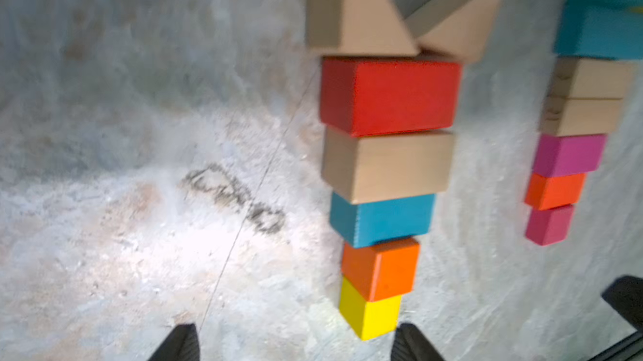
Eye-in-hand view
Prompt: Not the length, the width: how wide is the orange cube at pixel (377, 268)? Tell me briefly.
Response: Roughly 0.039 m.

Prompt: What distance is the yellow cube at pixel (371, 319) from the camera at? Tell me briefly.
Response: Around 0.179 m.

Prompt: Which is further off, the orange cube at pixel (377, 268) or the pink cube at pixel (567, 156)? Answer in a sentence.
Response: It would be the pink cube.

